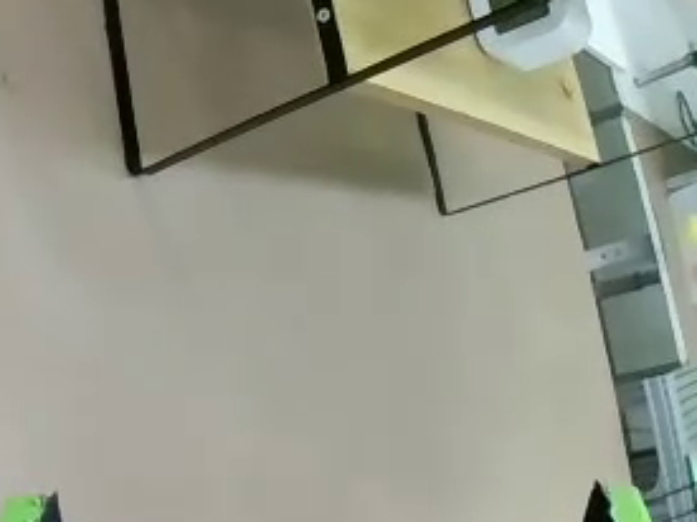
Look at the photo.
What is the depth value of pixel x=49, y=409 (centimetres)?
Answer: 44.8
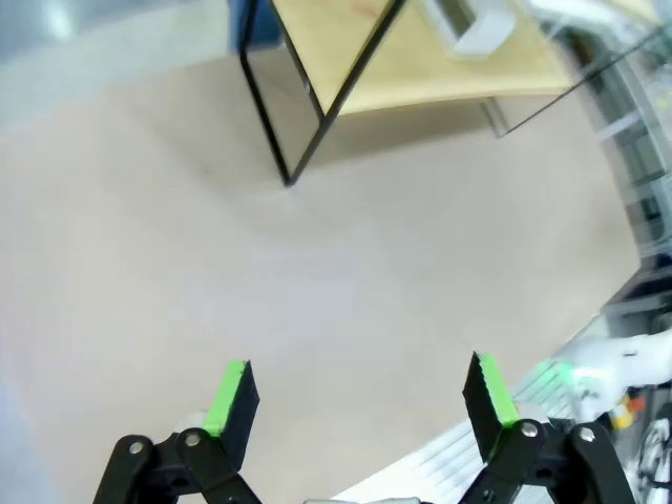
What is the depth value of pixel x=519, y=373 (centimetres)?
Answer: 53.5
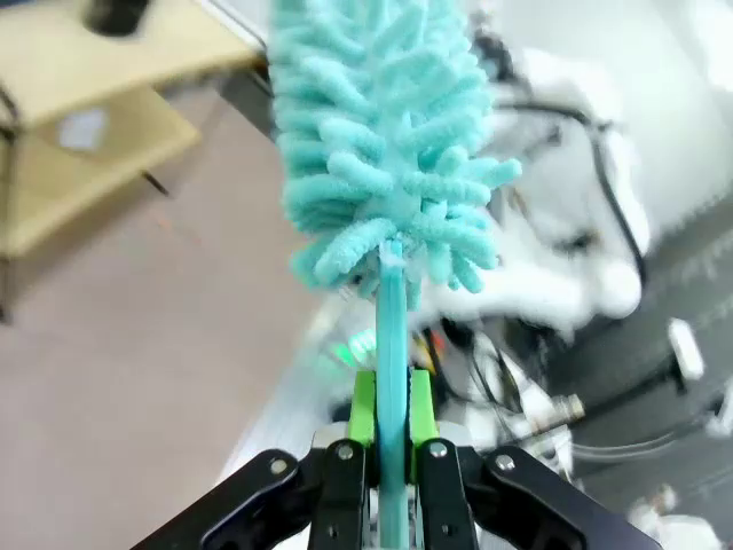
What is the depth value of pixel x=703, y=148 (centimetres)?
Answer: 260.6
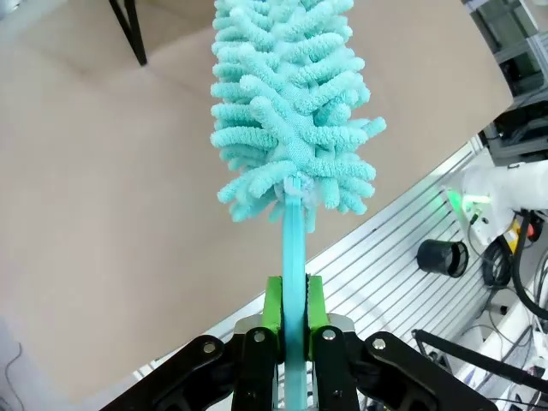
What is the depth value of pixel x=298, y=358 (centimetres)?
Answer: 11.7
